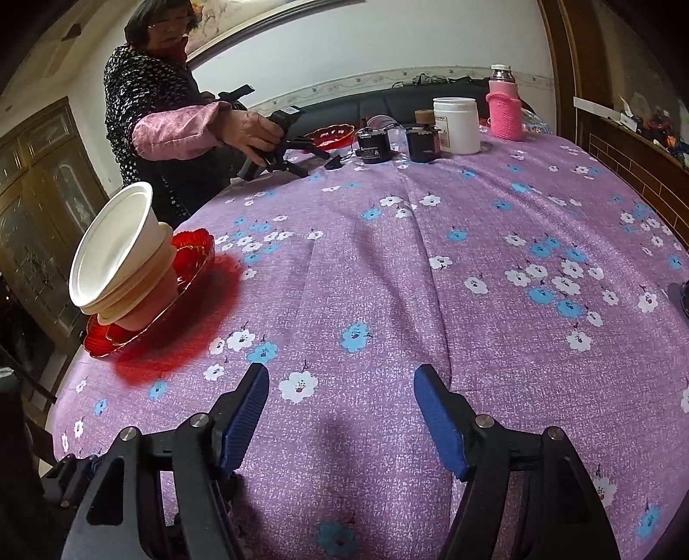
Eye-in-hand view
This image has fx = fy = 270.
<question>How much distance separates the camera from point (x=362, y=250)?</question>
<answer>about 0.243 m</answer>
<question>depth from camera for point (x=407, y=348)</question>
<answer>about 0.160 m</answer>
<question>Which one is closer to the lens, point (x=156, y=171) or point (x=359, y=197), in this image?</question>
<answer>point (x=359, y=197)</answer>
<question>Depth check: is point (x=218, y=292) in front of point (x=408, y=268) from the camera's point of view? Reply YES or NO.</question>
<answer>NO</answer>
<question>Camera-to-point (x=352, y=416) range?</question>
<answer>about 0.138 m</answer>
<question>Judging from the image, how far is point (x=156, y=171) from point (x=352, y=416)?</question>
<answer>about 0.893 m</answer>
